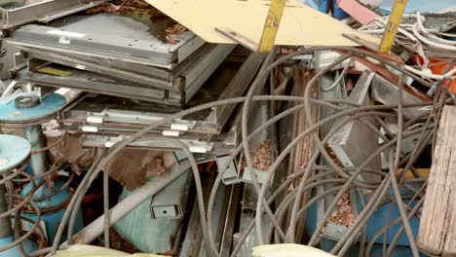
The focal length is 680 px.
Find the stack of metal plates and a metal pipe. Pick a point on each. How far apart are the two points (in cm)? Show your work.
Stack of metal plates: pixel (117, 57), depth ≈ 230.5 cm
Metal pipe: pixel (129, 204), depth ≈ 255.6 cm
Offset in the image plane ≈ 52.7 cm
Depth offset = 255.6 − 230.5 = 25.1 cm
Total distance = √(offset in the image plane² + depth offset²) = √(52.7² + 25.1²) = 58.4 cm
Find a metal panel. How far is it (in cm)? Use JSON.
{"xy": [108, 40], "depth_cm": 232.5}
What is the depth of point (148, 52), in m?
2.274
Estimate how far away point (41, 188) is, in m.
2.747
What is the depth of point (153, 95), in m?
2.422
